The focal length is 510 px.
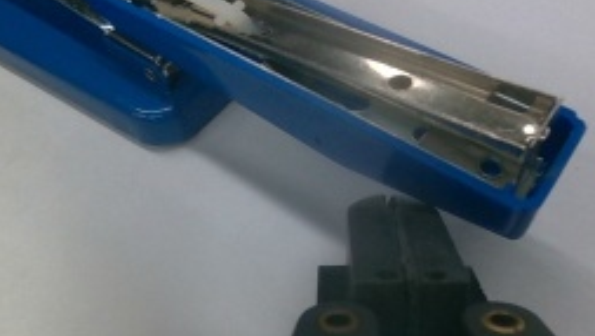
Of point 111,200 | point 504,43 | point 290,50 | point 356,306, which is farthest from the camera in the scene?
point 504,43

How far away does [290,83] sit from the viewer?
0.328 feet

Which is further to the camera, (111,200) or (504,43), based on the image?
(504,43)

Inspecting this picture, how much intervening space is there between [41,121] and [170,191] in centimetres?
4.5

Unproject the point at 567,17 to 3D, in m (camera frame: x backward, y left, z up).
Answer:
(-0.153, -0.083, 0.046)

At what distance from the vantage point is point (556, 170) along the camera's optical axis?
82mm

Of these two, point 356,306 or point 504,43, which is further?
point 504,43

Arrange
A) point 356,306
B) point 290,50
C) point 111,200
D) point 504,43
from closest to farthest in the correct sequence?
point 356,306 → point 290,50 → point 111,200 → point 504,43

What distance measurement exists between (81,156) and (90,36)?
3.1cm

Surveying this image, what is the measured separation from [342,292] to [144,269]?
0.184 ft

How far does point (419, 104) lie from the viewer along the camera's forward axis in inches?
3.54

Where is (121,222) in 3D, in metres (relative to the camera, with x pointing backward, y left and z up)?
(-0.125, 0.041, -0.013)

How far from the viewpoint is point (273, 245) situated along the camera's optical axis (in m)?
0.117

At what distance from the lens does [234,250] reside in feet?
0.387

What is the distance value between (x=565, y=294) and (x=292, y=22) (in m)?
0.083

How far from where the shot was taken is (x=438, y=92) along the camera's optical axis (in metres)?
0.091

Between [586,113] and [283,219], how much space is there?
0.086 meters

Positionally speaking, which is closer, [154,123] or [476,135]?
[476,135]

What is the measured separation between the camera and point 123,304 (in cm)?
11.3

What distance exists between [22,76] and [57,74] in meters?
0.020

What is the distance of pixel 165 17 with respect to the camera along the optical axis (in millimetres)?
116

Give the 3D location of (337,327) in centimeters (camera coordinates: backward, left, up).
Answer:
(-6.6, -0.5, -2.1)

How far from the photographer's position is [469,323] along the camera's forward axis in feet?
0.210
